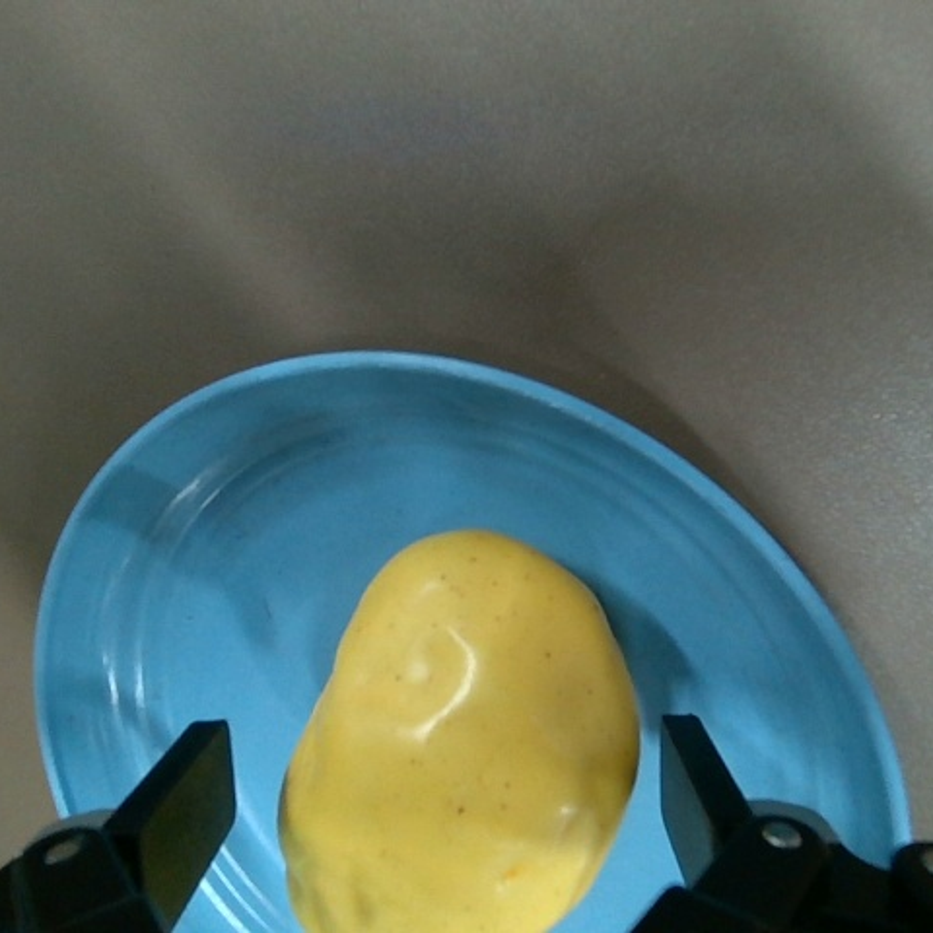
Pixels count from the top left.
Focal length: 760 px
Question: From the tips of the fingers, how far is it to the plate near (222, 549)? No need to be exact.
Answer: My estimate: 0.07 m.

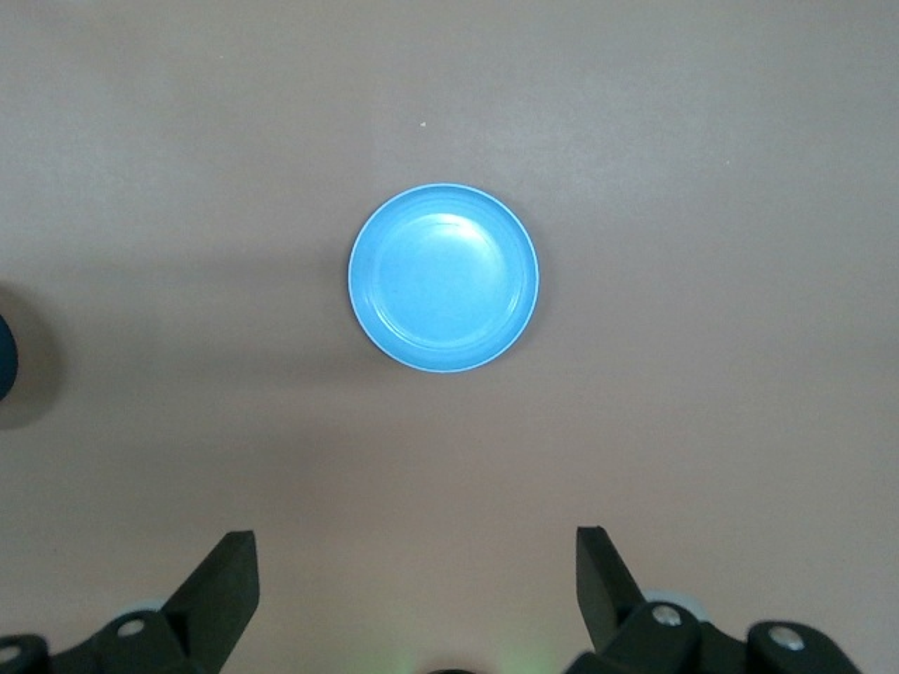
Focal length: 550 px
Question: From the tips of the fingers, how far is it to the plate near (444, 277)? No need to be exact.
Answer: My estimate: 0.43 m.

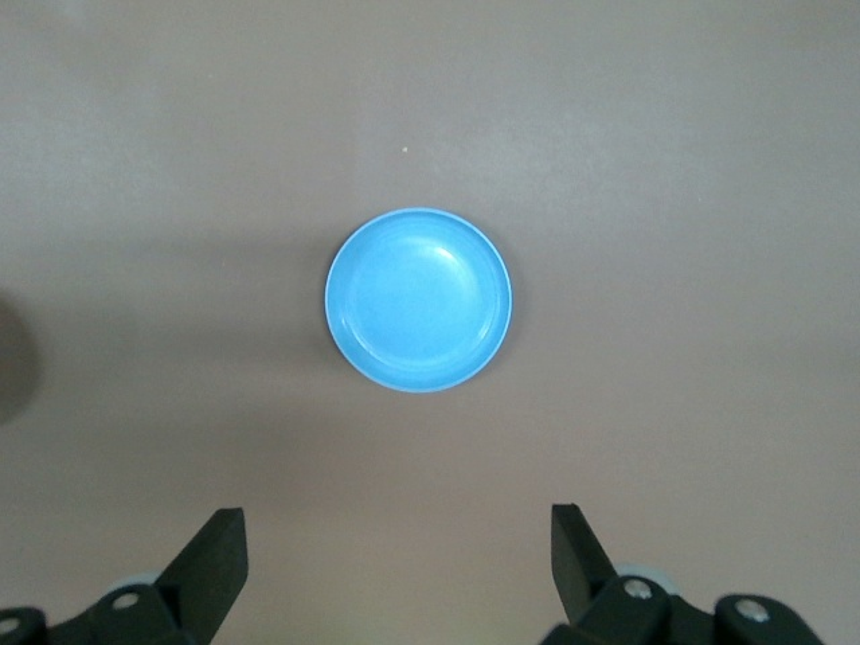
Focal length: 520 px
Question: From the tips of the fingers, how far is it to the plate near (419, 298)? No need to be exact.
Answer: My estimate: 0.41 m.

